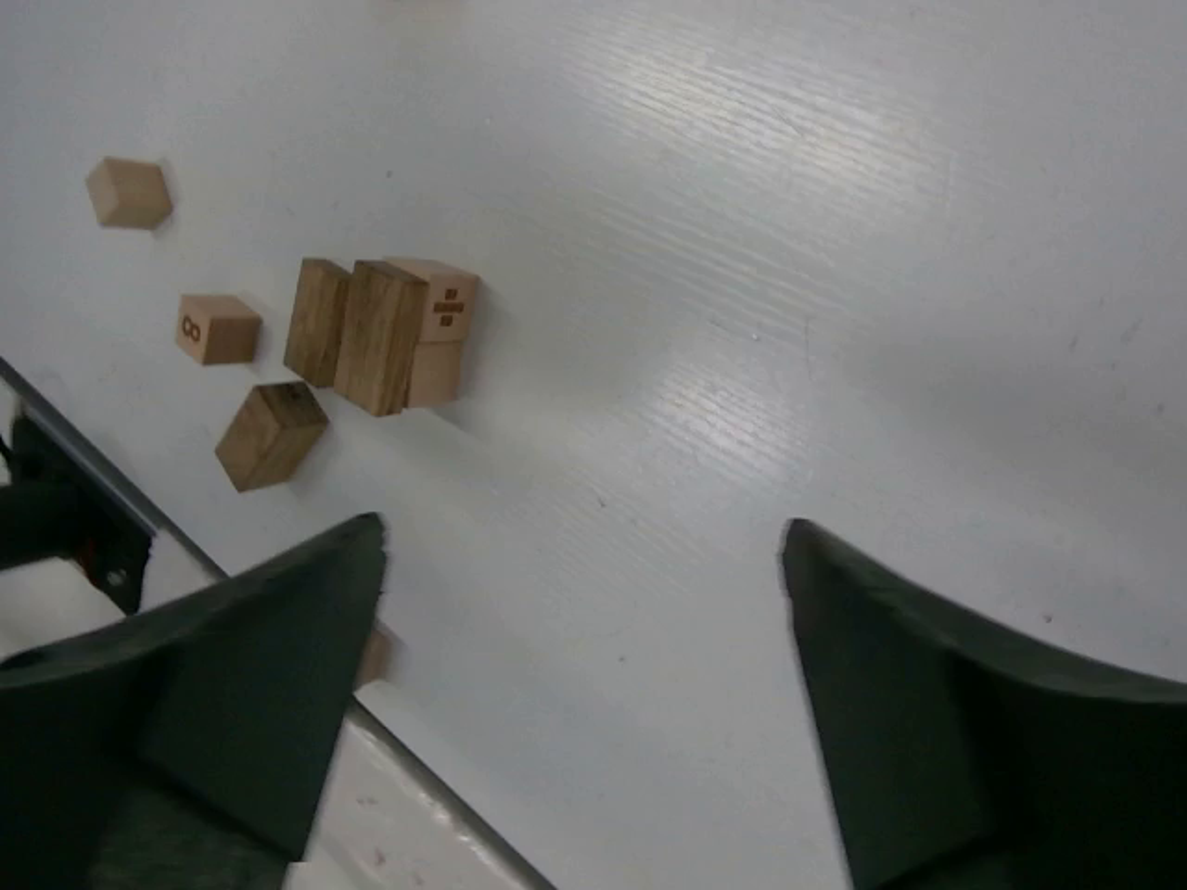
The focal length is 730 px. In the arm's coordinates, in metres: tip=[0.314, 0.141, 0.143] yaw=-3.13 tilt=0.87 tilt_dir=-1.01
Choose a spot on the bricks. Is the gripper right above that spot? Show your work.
Bricks: at (379, 334)
Spot straight below the gripper: (795, 441)
Error right in the picture ≈ -0.157 m
Error up in the picture ≈ 0.037 m
Picture right, in the arm's axes = (cos(yaw), sin(yaw)) = (cos(-3.13), sin(-3.13)) = (-1.000, -0.012)
Picture up, in the arm's axes = (-sin(yaw), cos(yaw)) = (0.012, -1.000)
Move = error right × picture right + error up × picture up = -0.157 × (-1.000, -0.012) + 0.037 × (0.012, -1.000) = (0.157, -0.035) m
Target = tip + move = (0.314, 0.141) + (0.157, -0.035) = (0.471, 0.106) m
Distance to move = √(0.157² + (-0.035)²) = 0.161 m
Lined up (within 0.02 m)? 0.161 ≥ 0.02, so no
